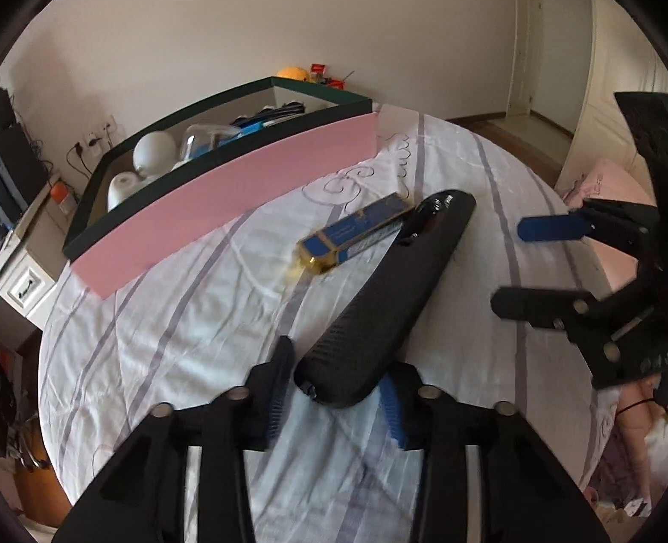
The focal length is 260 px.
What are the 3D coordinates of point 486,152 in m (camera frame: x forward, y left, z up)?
(0.225, -0.162, 0.127)

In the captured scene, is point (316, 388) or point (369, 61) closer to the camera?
point (316, 388)

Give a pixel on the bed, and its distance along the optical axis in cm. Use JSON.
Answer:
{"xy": [166, 336], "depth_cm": 12.8}

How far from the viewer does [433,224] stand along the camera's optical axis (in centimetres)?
13.3

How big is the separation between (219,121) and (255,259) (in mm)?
283

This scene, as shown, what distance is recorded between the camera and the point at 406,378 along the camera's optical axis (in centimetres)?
8.5

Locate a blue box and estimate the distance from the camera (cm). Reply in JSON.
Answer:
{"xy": [354, 237], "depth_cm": 14.9}

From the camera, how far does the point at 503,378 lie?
0.100m

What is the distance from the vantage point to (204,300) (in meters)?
0.143

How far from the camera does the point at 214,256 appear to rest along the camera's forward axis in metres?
0.165

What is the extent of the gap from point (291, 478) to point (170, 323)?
0.359 ft

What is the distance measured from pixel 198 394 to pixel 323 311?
3.09 inches

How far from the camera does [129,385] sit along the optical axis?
0.356ft

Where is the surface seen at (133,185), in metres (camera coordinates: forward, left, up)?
(0.154, 0.156, 0.068)

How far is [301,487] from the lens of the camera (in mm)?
81

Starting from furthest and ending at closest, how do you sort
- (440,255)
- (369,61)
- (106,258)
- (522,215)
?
(369,61), (522,215), (106,258), (440,255)

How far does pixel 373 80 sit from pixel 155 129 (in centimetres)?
146.7

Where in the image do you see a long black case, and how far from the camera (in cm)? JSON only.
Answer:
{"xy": [380, 302], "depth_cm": 11.1}

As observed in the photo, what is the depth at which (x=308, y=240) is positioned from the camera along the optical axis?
0.486 feet

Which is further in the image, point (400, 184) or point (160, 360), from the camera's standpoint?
point (400, 184)
